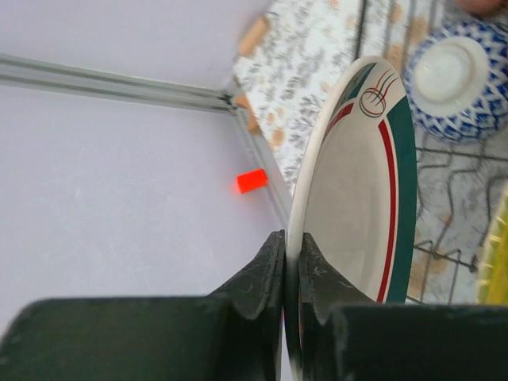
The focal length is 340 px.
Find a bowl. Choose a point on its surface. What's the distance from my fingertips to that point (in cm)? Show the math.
Where the fingertips would meet: pixel (292, 237), depth ≈ 14.9 cm
Bowl: pixel (465, 101), depth ≈ 28.7 cm
Forward = object depth − fingertip depth = 28.7 − 14.9 = 13.8 cm
Right of the fingertips ≈ 14.4 cm
Down from the fingertips ≈ -9.7 cm
Total distance = √(forward² + right² + down²) = √(13.8² + 14.4² + (-9.7)²) = 22.2 cm
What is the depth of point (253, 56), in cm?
60.4
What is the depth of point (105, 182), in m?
0.476
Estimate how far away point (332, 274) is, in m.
0.092
